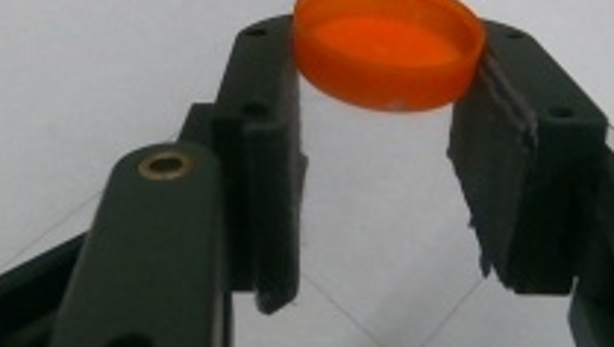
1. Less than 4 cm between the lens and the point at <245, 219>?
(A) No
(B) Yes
A
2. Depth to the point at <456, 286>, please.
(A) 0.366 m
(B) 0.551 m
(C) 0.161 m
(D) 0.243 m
C
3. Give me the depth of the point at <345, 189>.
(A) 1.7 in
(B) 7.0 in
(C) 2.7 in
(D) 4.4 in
B
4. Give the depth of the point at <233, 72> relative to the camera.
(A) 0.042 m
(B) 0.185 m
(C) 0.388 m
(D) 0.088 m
D
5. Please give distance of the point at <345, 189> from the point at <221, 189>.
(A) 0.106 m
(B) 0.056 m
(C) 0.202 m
A
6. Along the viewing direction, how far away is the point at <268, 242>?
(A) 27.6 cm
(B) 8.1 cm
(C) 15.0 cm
B
